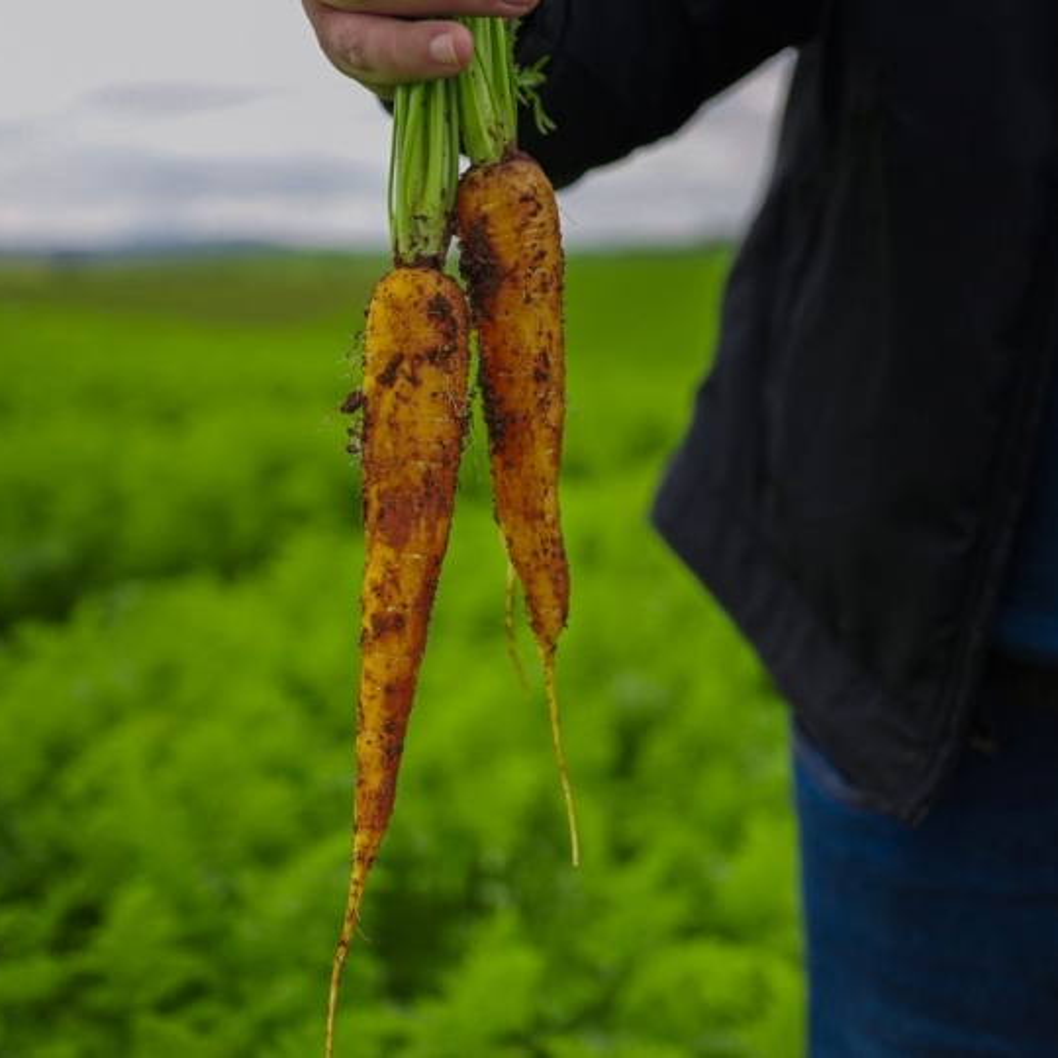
| distance between the carrot taproot at (520, 341) and the green carrot stem at (422, 171) | 11.5 centimetres |
| the carrot taproot at (520, 341) camera range | 76.3 centimetres |
| viewer distance to pixel (1021, 271) | 80.1 centimetres |
